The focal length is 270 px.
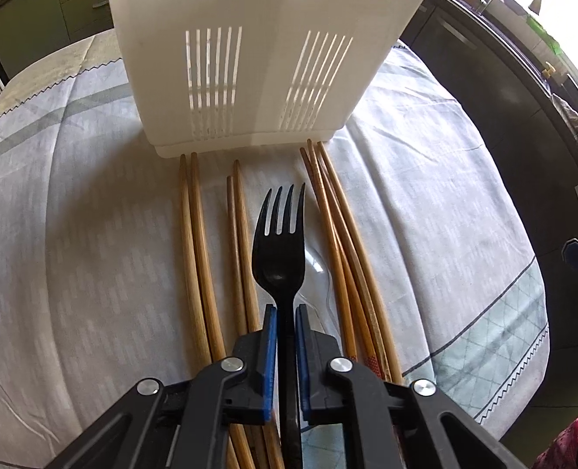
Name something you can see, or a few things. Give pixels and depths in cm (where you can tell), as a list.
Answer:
- white slotted utensil holder (261, 62): 10.9 cm
- clear plastic spoon (317, 267)
- wooden chopsticks (200, 259): 14.3 cm
- black plastic fork (280, 250): 12.7 cm

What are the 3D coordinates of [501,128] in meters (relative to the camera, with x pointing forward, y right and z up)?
(0.553, 0.614, 0.316)

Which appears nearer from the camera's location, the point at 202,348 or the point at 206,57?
the point at 206,57

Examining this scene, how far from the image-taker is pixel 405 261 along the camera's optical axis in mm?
176

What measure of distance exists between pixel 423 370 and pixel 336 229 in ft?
0.382

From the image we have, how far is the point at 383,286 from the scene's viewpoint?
0.166 metres

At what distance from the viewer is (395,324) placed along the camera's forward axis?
15.9 cm

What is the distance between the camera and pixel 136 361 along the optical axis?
0.389ft

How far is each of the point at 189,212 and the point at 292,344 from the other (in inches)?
3.78

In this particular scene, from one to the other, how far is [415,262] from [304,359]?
0.425 feet

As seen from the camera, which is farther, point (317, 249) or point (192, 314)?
point (317, 249)

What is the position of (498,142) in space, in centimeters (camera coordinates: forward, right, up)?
(58.2, 62.2, 28.3)

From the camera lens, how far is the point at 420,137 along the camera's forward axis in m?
0.228

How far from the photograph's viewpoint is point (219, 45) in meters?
0.093

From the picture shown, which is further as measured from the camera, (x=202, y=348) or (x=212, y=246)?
(x=212, y=246)

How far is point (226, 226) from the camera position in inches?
6.15

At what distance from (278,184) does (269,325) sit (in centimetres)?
9.9

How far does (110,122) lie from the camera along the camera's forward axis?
0.163 metres
